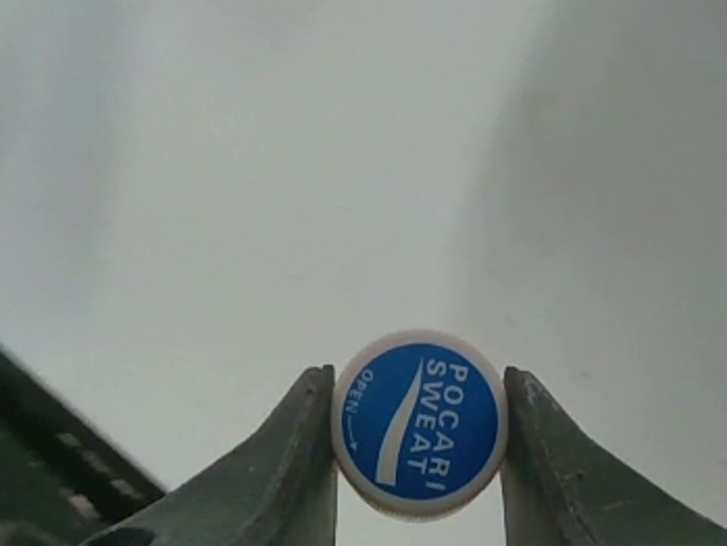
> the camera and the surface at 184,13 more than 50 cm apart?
no
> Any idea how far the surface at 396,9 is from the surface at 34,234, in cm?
20.2 cm
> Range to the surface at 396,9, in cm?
26.6 cm
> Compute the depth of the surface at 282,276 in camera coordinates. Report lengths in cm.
29.9 cm
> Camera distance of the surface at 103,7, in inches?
13.4 in
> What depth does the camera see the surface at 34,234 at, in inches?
14.7 in
